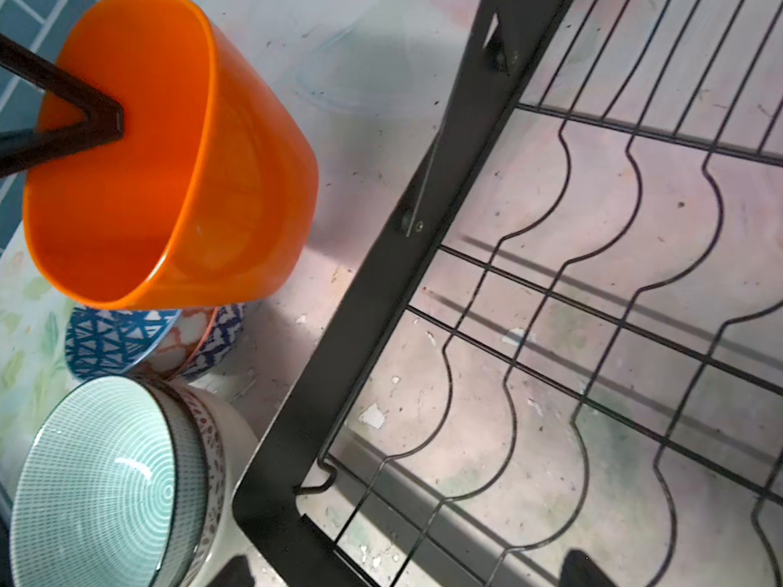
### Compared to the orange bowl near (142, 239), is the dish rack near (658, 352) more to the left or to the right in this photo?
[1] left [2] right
2

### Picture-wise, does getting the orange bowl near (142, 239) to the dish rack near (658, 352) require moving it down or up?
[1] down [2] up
1

